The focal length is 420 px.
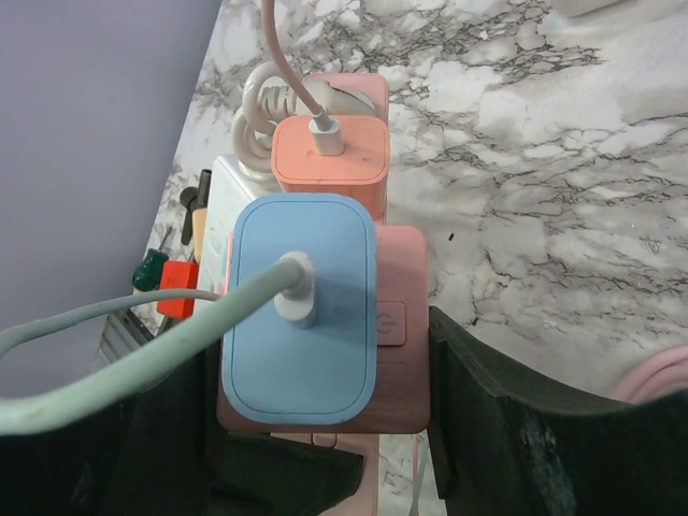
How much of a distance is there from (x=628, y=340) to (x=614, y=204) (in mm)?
75

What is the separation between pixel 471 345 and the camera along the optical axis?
10.1 cm

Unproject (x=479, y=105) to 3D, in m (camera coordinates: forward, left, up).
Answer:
(0.304, -0.096, 0.112)

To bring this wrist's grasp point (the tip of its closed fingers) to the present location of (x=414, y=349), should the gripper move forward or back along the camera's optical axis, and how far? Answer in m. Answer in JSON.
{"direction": "back", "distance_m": 0.034}

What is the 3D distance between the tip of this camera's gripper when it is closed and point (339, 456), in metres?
0.057

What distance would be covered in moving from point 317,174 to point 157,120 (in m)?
0.615

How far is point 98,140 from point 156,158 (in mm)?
86

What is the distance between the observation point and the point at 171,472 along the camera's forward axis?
86 mm

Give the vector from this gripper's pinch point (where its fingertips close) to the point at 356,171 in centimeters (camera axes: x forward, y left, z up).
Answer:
(0.0, -0.9, 5.1)

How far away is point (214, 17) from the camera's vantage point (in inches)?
26.45

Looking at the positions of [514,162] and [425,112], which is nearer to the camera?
[514,162]

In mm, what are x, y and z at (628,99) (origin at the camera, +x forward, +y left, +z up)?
(240, -162, 93)

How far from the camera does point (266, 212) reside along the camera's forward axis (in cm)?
9.8

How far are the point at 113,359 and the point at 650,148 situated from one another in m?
0.724

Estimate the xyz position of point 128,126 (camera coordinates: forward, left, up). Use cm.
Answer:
(63.5, 33.1, 20.3)

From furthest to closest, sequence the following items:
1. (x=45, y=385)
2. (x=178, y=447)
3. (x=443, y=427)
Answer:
(x=45, y=385), (x=443, y=427), (x=178, y=447)

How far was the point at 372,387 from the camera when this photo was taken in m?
0.090

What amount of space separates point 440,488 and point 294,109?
0.492ft

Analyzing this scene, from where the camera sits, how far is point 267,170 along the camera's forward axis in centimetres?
20.8

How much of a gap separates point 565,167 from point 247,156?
0.624 ft

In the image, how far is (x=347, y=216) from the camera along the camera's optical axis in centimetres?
9.8

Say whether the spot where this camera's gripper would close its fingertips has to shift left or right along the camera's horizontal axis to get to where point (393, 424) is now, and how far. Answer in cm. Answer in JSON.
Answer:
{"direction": "right", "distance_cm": 1.9}

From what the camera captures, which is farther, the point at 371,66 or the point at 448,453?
the point at 371,66

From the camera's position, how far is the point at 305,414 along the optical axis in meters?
0.089

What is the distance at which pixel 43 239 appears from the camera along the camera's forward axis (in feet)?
1.980

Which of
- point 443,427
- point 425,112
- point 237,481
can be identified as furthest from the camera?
point 425,112

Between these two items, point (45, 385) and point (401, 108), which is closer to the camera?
point (401, 108)
